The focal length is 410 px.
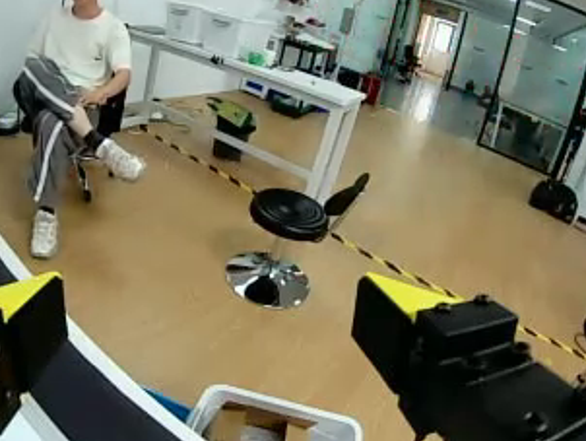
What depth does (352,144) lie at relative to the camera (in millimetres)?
3948

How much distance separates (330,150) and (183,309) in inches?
43.04

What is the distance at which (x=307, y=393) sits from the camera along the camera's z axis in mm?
1346

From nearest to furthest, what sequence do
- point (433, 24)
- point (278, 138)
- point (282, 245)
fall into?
point (282, 245)
point (278, 138)
point (433, 24)

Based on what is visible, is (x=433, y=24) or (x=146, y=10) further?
(x=433, y=24)

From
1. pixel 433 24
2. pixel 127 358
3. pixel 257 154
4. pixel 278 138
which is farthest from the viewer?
pixel 433 24

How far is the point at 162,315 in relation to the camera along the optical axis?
57.39 inches

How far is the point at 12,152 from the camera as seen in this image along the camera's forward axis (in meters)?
1.973

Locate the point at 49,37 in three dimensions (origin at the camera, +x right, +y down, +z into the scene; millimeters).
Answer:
(-1184, -872, 1599)

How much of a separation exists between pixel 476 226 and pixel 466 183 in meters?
1.003

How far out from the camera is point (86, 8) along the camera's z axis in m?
1.552

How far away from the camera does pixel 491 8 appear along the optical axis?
5028 millimetres

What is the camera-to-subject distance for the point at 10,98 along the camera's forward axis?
6.951 ft

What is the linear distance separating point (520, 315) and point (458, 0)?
4.965 m

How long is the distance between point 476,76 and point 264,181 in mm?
4435

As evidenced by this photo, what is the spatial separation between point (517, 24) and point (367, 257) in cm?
503.8

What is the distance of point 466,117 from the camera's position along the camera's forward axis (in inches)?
224.51

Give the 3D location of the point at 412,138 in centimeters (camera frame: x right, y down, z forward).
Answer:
(149.6, -93.3, 484.6)

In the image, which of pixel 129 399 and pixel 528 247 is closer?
pixel 129 399

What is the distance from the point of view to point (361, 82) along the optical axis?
5.537 metres

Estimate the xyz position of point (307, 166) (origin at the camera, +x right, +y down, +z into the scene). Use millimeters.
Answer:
(116, -419, 3179)

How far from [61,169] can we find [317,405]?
1.322m

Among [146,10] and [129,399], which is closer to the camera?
[129,399]
